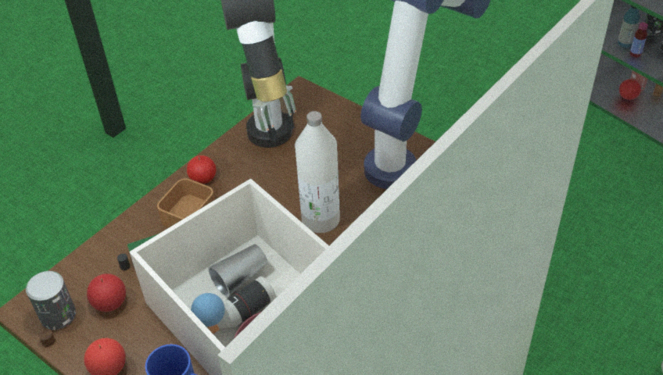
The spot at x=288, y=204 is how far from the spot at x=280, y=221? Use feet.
0.7
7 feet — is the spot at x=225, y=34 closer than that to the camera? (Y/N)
N
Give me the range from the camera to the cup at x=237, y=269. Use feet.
5.7
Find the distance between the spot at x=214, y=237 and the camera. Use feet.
5.8
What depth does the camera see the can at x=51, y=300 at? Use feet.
5.4
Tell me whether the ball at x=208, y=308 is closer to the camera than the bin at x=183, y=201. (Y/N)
Y
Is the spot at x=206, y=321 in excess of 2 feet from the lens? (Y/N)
Y
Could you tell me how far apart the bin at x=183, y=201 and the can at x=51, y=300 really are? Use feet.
1.4
